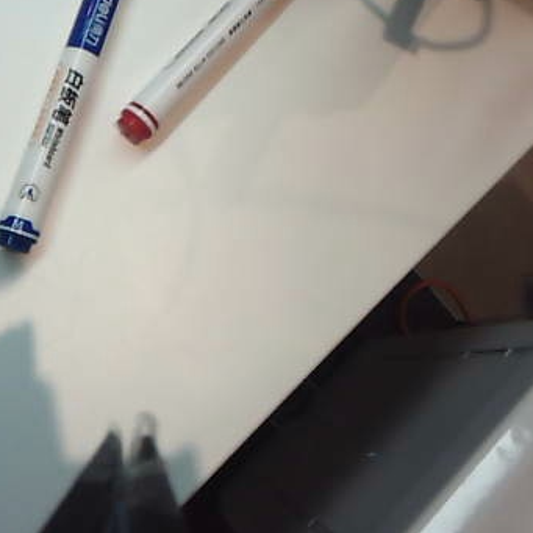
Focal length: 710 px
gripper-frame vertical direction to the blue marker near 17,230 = down
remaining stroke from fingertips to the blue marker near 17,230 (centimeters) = 14.9
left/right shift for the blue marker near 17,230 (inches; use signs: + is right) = -2.2
